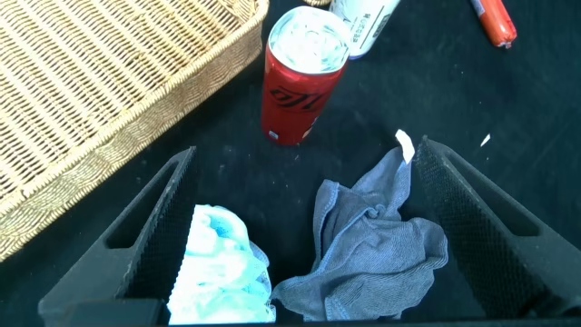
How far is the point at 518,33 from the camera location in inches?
15.98

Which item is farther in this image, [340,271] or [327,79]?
[340,271]

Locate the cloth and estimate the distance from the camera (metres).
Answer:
(372,245), 0.260 metres

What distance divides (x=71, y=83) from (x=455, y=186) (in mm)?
357

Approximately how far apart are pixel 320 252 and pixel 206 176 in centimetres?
13.6

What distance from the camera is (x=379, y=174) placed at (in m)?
0.32

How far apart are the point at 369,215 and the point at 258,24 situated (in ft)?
0.70

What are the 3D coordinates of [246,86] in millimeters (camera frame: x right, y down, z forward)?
(-44, -86, 334)

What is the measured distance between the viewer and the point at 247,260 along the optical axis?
205 mm

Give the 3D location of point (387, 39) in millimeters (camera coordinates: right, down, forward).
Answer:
(131, -157, 373)

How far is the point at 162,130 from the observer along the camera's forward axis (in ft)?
0.99

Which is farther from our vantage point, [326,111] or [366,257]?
[326,111]

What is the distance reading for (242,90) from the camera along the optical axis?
0.33 metres

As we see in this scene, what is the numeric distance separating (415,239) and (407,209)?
0.200 ft

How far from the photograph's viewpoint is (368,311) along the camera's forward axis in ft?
0.87

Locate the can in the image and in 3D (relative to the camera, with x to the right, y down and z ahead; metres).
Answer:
(300, 77), at (0.010, -0.055, 0.190)

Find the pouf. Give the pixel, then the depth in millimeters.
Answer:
[218,272], 196 millimeters

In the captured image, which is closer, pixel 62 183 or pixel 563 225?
pixel 62 183

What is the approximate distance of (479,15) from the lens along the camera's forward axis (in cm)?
39.5

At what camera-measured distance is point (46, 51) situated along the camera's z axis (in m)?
0.30
